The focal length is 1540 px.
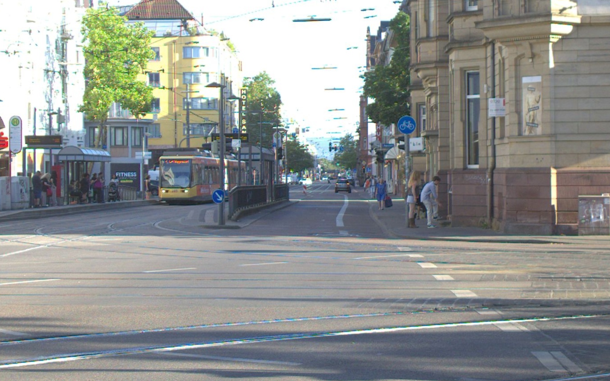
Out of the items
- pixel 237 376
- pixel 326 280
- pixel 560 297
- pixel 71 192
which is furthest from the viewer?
pixel 71 192

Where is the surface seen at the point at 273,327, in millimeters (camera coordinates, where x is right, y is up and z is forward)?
(-311, -1343, 15137)

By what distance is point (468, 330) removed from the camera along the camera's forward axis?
1472 centimetres

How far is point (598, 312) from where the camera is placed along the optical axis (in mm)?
16679

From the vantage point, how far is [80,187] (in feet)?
258

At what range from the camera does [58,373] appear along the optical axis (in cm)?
1180

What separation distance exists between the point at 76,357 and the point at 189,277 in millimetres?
9826

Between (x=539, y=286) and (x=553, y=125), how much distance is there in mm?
19539

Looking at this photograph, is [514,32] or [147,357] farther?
[514,32]

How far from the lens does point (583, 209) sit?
3898cm

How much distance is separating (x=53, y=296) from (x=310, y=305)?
3491 millimetres

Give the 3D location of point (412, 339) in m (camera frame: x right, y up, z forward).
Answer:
(0.97, -1.33, 13.84)

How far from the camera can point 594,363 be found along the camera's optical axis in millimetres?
12044

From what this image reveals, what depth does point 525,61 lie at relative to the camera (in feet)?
131

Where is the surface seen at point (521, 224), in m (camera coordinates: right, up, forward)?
(5.62, -0.87, 39.93)

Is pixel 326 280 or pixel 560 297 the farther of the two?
pixel 326 280

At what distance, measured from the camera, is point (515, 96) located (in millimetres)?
42749

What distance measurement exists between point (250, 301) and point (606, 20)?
911 inches

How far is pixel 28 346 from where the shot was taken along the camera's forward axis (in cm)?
1358

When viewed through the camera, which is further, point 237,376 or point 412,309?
point 412,309

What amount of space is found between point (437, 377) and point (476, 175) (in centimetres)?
3483

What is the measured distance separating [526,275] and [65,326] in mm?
9067

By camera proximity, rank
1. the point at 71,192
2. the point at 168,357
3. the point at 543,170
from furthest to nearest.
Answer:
the point at 71,192
the point at 543,170
the point at 168,357
